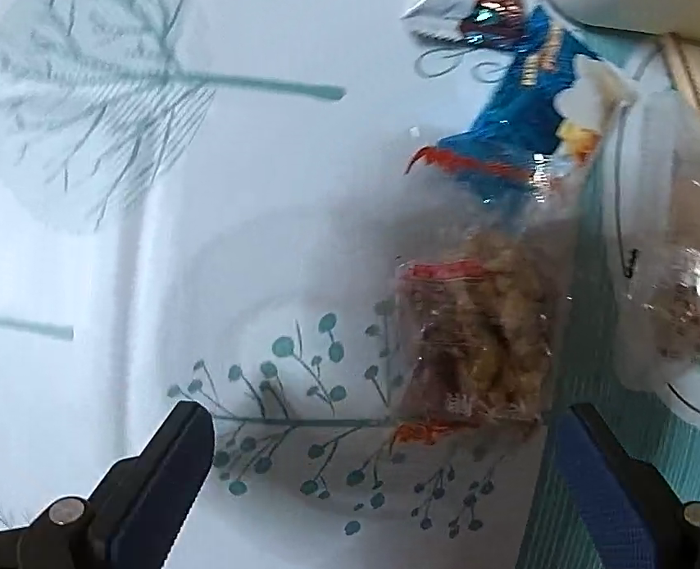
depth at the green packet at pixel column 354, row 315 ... Can't see any green packet.
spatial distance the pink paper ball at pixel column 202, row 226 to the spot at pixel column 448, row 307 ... Can't see any pink paper ball.
the tree-print cloth at pixel column 120, row 213 depth from viewpoint ... 14.2 centimetres.
the blue packet at pixel column 526, row 115 z distance from camera ... 14.4 centimetres.
